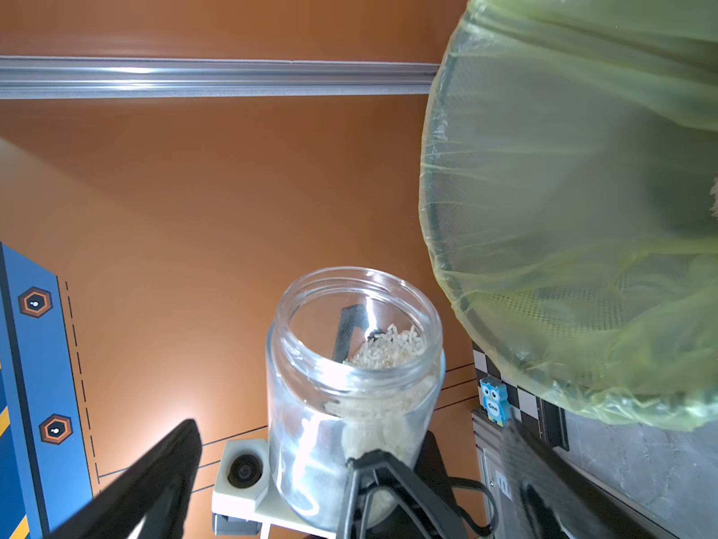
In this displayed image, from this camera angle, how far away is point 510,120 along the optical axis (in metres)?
0.248

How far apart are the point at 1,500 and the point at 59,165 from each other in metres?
0.504

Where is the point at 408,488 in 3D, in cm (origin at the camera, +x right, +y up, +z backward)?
(2.0, -8.5, -12.9)

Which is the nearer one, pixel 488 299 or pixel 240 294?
pixel 488 299

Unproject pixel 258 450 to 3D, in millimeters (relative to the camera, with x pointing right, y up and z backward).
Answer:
(-64, -107, -192)

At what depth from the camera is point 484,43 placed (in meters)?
0.210

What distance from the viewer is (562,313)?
0.237m

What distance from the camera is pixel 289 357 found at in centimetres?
13.1

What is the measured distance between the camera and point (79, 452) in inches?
19.50

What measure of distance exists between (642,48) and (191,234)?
0.613 m

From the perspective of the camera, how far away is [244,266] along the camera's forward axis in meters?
0.582

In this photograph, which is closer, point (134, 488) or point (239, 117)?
point (134, 488)

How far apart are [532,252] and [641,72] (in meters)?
0.133

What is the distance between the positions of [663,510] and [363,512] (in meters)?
0.472

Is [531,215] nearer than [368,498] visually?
No

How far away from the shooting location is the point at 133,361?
1.711ft

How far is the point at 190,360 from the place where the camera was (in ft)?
1.809

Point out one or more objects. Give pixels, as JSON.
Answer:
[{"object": "open glass jar", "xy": [301, 419]}, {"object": "moldy rice", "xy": [386, 350]}]
